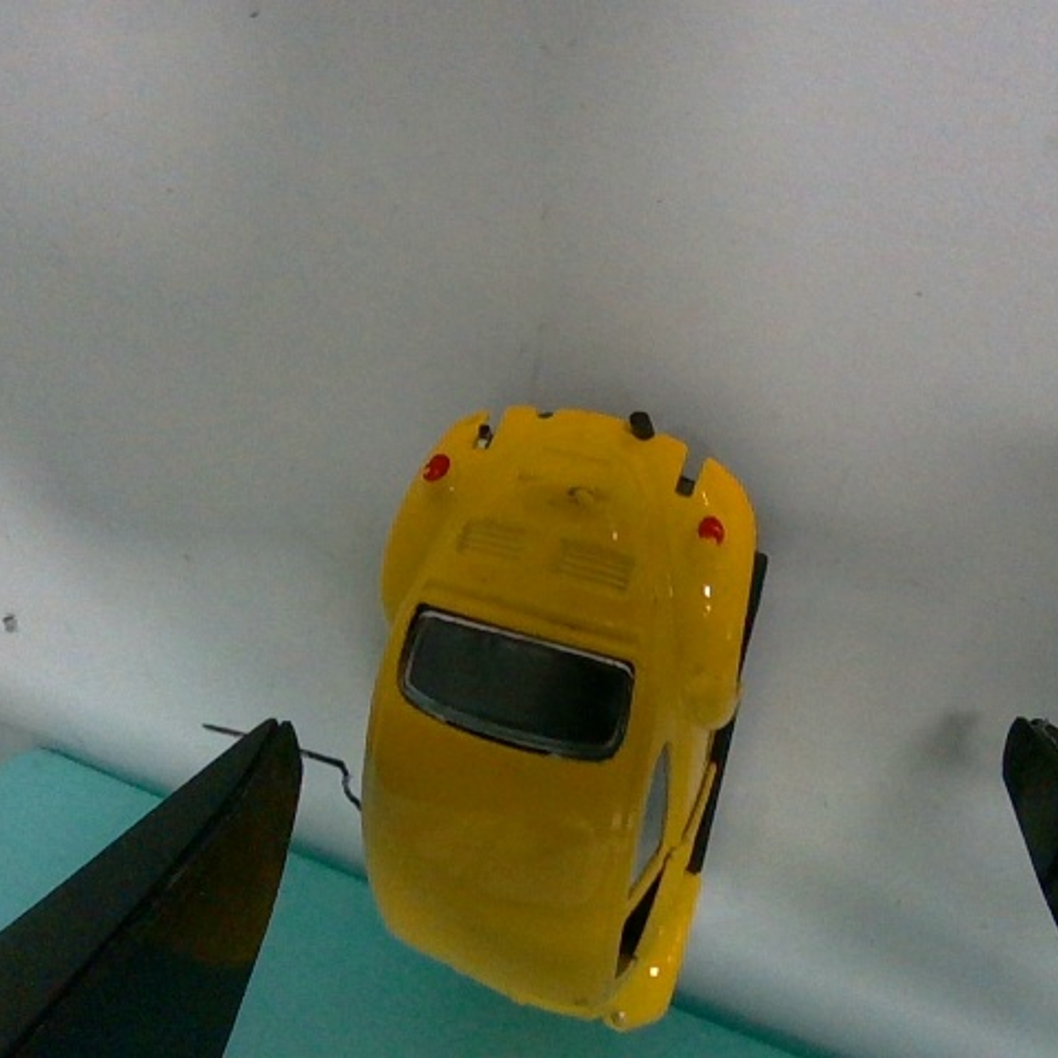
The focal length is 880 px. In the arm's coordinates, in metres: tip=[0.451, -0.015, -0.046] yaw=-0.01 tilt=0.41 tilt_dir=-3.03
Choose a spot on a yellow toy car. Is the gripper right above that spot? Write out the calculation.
Yellow toy car: at (571, 583)
Going straight down, the gripper lands at: (636, 726)
Error right in the picture ≈ -0.007 m
Error up in the picture ≈ 0.021 m
Picture right, in the arm's axes = (cos(yaw), sin(yaw)) = (cos(-0.01), sin(-0.01)) = (1.000, -0.010)
Picture up, in the arm's axes = (-sin(yaw), cos(yaw)) = (0.010, 1.000)
Move = error right * picture right + error up * picture up = -0.007 * (1.000, -0.010) + 0.021 * (0.010, 1.000) = (-0.007, 0.021) m
Target = tip + move = (0.451, -0.015) + (-0.007, 0.021) = (0.444, 0.006) m
Length of the move = sqrt((-0.007)^2 + 0.021^2) = 0.022 m
Lined up (within 0.02 m)? 0.022 >= 0.02, so no
